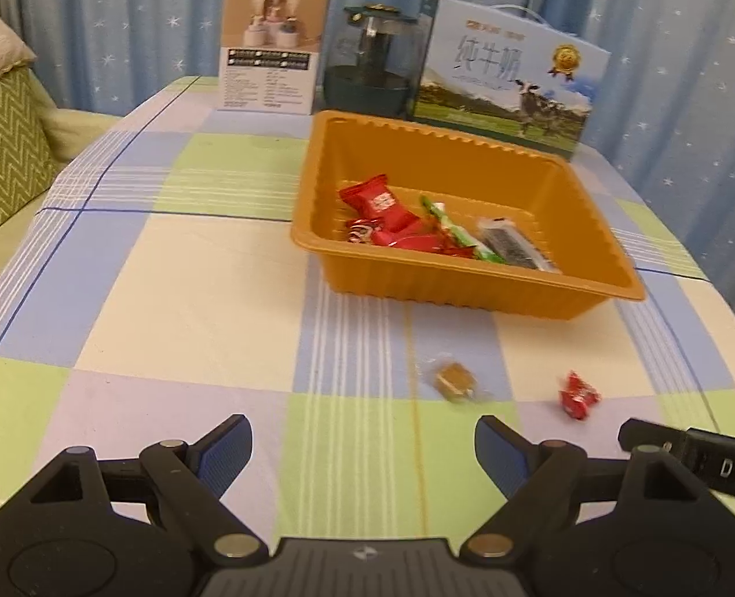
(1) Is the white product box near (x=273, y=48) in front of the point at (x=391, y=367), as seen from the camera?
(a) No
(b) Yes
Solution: a
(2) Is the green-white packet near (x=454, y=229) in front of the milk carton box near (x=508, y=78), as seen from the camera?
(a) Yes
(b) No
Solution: a
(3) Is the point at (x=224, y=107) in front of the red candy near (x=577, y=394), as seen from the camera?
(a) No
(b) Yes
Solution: a
